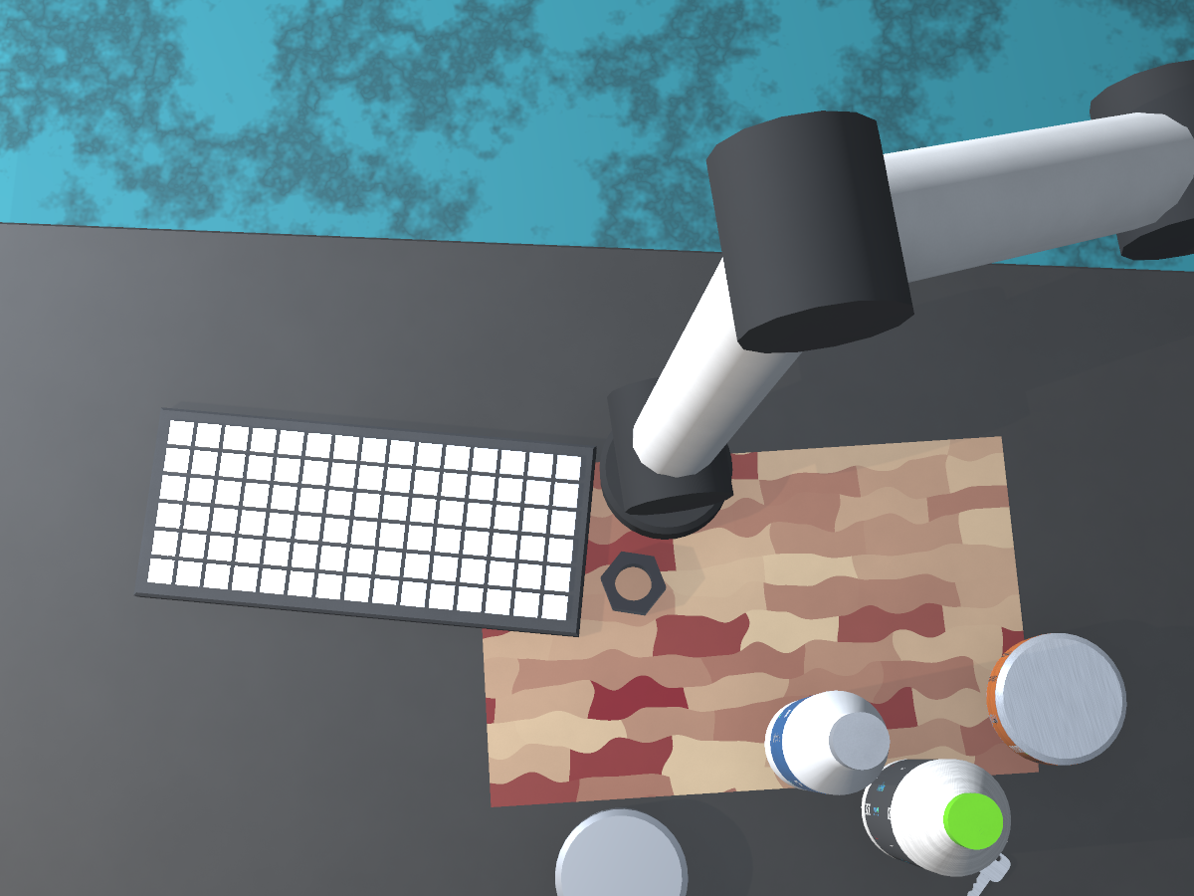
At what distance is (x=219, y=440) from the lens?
1108 mm

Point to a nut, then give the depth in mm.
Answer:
[639, 562], 1085 mm

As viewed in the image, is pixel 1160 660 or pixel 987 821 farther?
pixel 1160 660

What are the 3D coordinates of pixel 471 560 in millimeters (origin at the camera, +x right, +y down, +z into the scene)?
(-84, 76, 1090)

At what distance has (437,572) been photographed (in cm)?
108.9

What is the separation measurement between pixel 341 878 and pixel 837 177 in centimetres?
66.2

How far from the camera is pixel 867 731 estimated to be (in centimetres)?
85.6

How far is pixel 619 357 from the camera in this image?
1134 millimetres

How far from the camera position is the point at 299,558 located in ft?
3.583

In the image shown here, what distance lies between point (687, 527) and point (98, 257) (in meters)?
0.460

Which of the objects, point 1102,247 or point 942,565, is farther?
point 1102,247

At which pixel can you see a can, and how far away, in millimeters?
(1056,699), 1051 millimeters

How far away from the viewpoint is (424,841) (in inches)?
42.26

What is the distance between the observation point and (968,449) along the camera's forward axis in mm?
1118

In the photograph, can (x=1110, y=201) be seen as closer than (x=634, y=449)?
Yes

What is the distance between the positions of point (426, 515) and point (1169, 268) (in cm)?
126.2

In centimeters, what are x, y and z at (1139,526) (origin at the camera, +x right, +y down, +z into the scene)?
(37.0, 5.3, 110.7)

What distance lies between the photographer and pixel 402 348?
1.137 m

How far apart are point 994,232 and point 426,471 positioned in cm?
53.6
